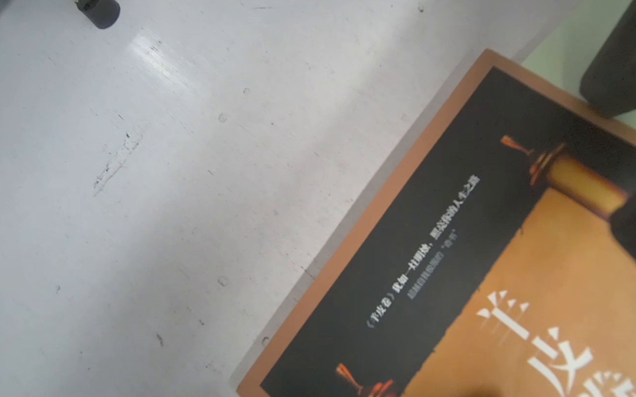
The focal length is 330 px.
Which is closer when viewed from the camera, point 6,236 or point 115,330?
point 115,330

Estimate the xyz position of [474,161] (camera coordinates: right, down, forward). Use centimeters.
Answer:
(6.1, -1.3, 12.4)

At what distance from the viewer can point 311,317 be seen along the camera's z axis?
125mm

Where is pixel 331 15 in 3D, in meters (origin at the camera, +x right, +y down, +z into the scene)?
(0.008, -0.083, 0.165)

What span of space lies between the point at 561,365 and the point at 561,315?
15 mm

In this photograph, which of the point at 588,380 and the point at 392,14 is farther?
the point at 392,14

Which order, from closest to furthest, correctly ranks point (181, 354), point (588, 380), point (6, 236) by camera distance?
point (588, 380) < point (181, 354) < point (6, 236)

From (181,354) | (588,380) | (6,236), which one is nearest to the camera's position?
(588,380)

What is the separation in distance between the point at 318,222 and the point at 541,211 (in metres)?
0.08

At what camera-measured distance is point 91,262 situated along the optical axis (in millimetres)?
166

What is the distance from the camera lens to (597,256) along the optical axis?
106mm

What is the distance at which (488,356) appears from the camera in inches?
4.19

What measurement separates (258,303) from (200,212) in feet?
0.17

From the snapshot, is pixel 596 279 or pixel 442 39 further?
pixel 442 39

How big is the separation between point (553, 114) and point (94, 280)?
21.3cm

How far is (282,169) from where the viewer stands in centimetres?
15.2

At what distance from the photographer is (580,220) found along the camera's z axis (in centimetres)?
11.0

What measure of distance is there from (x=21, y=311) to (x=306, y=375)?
15.3 cm

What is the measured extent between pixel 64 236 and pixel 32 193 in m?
0.03

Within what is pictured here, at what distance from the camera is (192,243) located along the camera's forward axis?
15.5 cm

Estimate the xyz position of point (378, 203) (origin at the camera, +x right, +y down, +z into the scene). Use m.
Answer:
(0.024, 0.002, 0.129)

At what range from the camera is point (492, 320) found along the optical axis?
0.11m

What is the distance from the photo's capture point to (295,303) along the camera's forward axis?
135 millimetres
